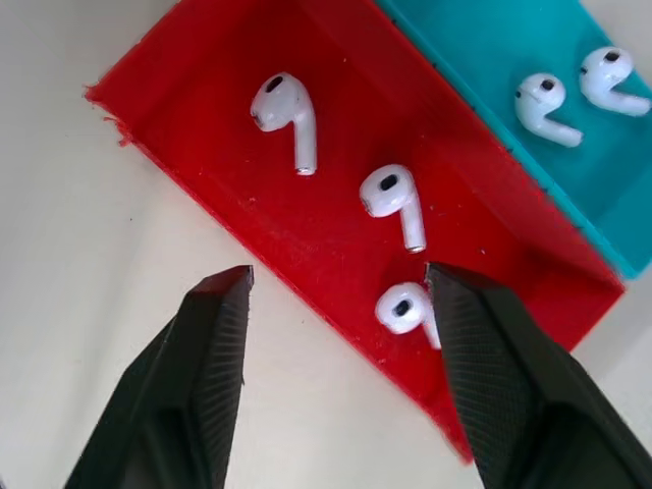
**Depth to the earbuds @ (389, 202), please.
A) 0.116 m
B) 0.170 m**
B) 0.170 m

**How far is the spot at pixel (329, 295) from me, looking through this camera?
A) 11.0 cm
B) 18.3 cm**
B) 18.3 cm

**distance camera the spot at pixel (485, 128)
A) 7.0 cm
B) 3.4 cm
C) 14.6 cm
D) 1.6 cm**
C) 14.6 cm

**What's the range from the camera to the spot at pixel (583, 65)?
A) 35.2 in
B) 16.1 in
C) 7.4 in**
C) 7.4 in

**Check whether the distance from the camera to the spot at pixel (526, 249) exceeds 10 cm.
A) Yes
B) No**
A) Yes

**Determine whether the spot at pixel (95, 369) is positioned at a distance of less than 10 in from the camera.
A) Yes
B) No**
A) Yes

